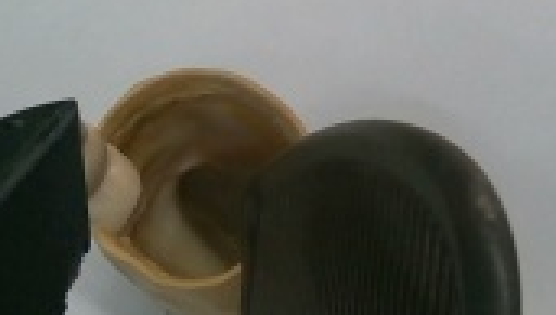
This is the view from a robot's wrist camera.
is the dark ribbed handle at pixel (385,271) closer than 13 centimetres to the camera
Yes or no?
Yes
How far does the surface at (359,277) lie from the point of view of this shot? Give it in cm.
About 10.4 centimetres
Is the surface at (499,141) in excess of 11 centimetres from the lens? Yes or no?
Yes
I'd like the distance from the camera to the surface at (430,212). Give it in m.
About 0.085 metres
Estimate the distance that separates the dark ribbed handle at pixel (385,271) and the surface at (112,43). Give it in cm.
About 28.6 centimetres
